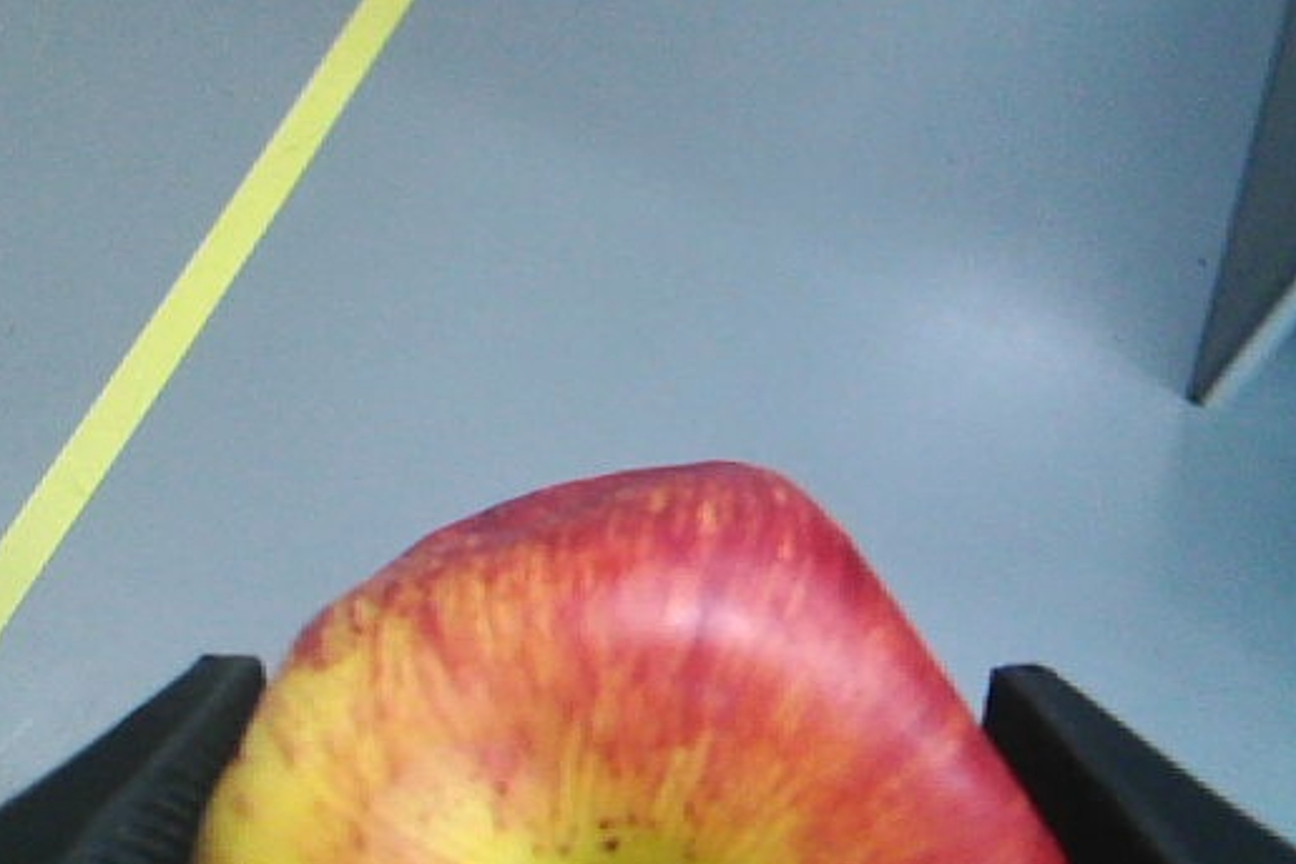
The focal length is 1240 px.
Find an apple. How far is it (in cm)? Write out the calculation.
Location: (616, 794)
Edges: (227, 772), (1008, 772)
Span in the image = 1008 - 227 = 781 px
Real span ≈ 6.3 cm
Depth = focal length * real span / span in the image = 1240 * 6.3 / 781 = 10.0 cm
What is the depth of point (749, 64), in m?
1.453
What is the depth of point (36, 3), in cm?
154.1
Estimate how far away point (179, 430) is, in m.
1.288
